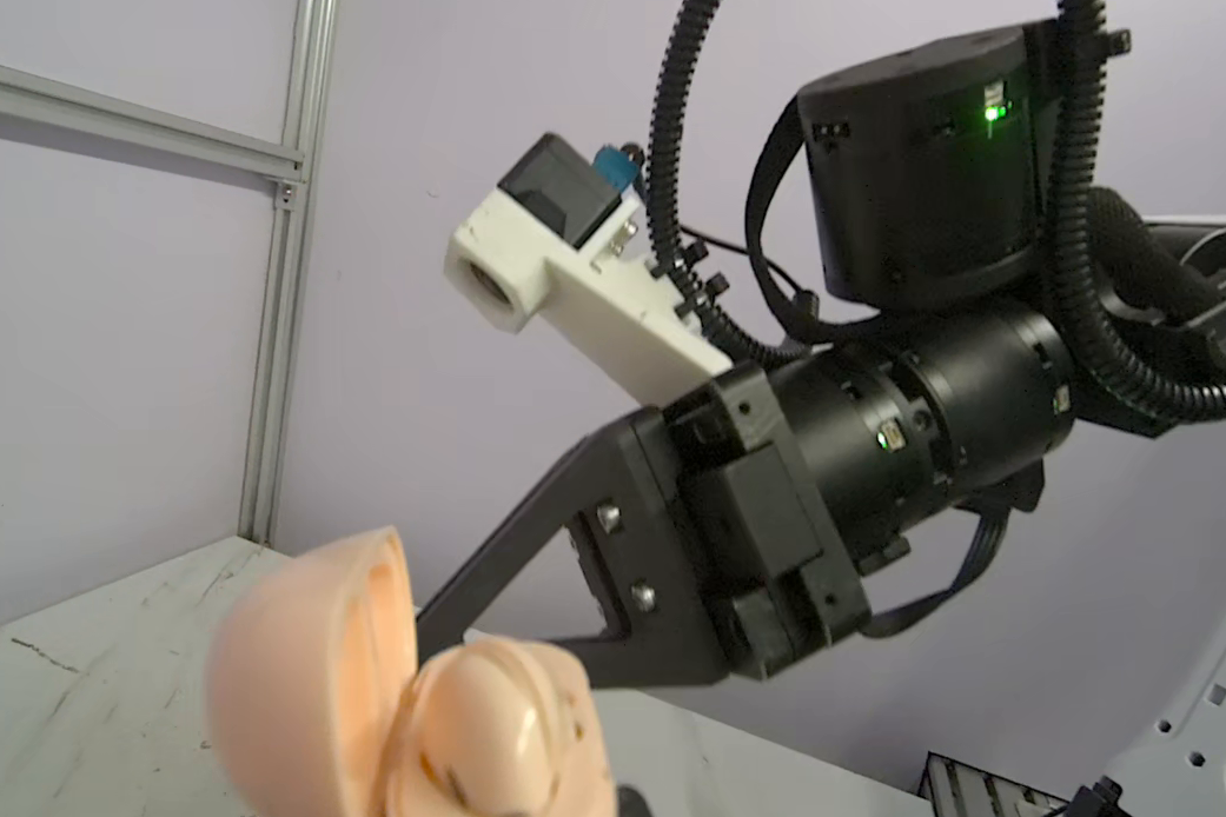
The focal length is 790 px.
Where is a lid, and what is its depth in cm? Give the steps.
Location: (309, 673)
Edge pixels: (210, 657), (401, 696)
Span in the image = √((401 − 210)² + (696 − 657)²) = 195 px
Actual span ≈ 1.9 cm
Depth = focal length × actual span ÷ span in the image = 790 × 1.9 ÷ 195 = 7.7 cm
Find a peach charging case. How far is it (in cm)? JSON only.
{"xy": [442, 766], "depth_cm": 7.1}
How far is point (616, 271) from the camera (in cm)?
22.6
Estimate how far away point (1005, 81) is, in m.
0.201
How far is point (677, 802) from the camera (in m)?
0.582
